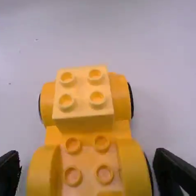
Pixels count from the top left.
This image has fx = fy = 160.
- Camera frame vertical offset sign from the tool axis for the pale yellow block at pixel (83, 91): Up
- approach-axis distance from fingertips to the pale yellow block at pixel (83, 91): 1.1 centimetres
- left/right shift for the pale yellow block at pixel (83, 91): Left 0.2 centimetres
